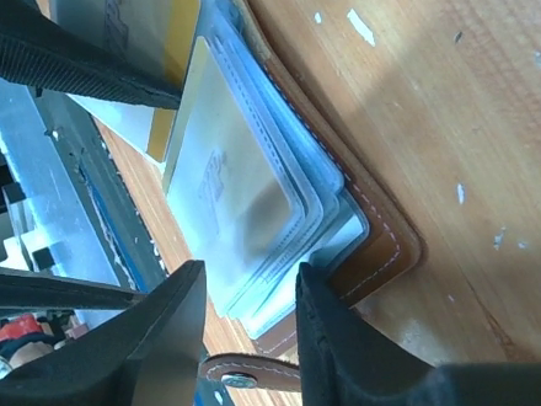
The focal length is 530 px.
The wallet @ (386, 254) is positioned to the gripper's right.
